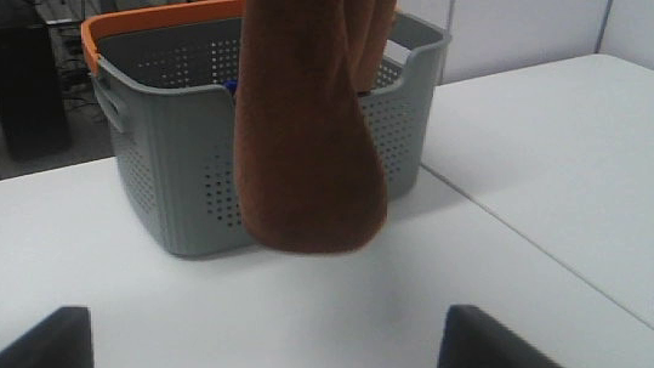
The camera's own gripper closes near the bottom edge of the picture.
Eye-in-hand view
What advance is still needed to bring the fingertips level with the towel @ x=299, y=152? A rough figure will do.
8 inches
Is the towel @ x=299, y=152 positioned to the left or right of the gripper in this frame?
right
